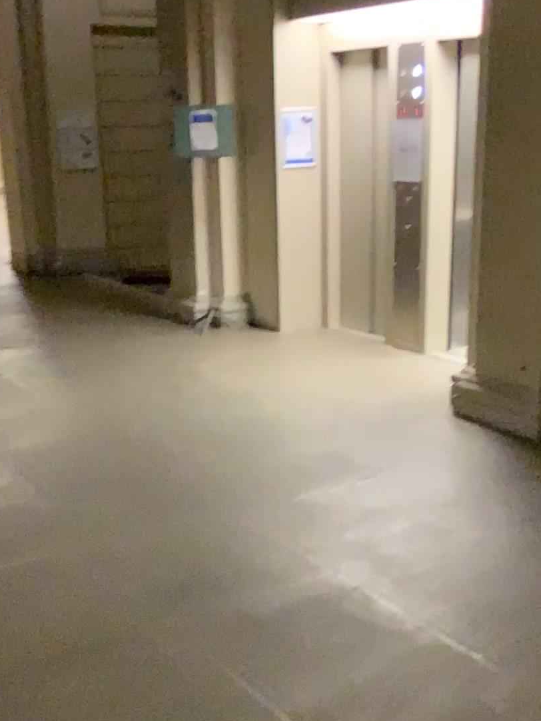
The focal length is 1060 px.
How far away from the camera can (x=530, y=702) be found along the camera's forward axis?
3.16 meters

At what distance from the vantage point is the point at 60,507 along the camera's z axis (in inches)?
192

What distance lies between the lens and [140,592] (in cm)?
399

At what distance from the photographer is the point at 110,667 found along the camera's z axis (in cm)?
343

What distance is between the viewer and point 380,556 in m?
4.26

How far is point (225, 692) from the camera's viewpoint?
10.7ft

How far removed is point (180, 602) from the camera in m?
3.90

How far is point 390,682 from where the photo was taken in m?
3.29
